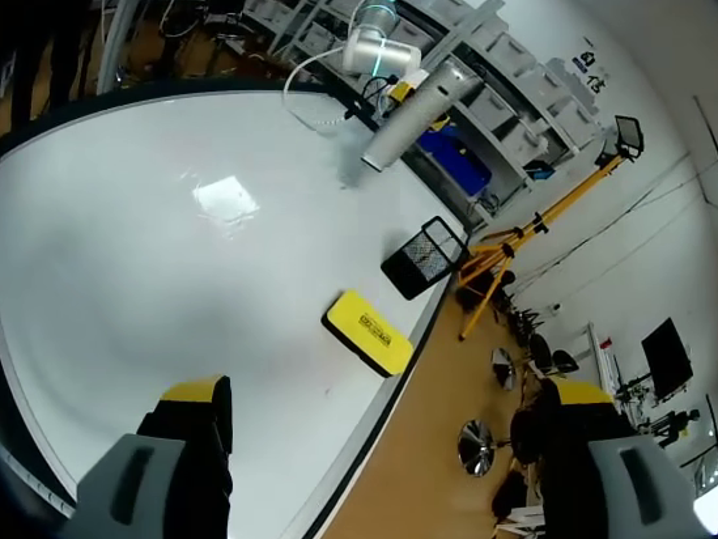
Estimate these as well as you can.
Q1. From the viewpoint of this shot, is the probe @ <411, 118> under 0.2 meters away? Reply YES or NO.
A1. NO

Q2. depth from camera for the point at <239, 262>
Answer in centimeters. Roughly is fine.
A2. Around 29 centimeters.

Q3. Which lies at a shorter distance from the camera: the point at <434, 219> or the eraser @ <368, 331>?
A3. I'd say the eraser @ <368, 331>.

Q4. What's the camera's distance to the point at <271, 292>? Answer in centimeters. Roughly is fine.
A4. Close to 29 centimeters.

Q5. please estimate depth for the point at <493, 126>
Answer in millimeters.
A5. Approximately 1507 millimeters.

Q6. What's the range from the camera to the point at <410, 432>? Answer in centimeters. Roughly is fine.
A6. I'd say 116 centimeters.

